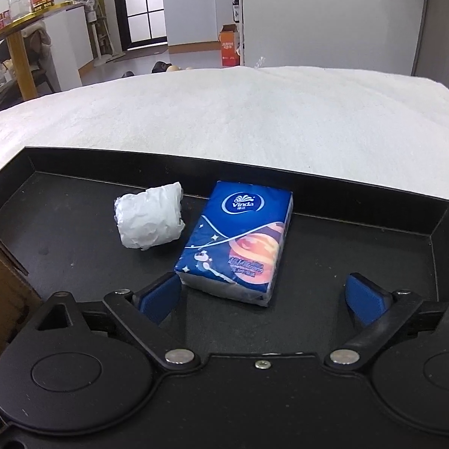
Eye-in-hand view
Tell me if the tissue pack near 231,256 would slide into a 100 millimeters opening without touching the sides. Yes.
Find the depth of the cardboard box near 229,37. Reply in plain English. Around 1658 millimeters.
What's the camera depth reading for the black tray near 49,203? Reply in plain English. Estimated at 208 millimeters.
If I'm looking through this camera, how far away is the tissue pack near 231,256? Reply in plain English. Somewhere near 144 millimeters.
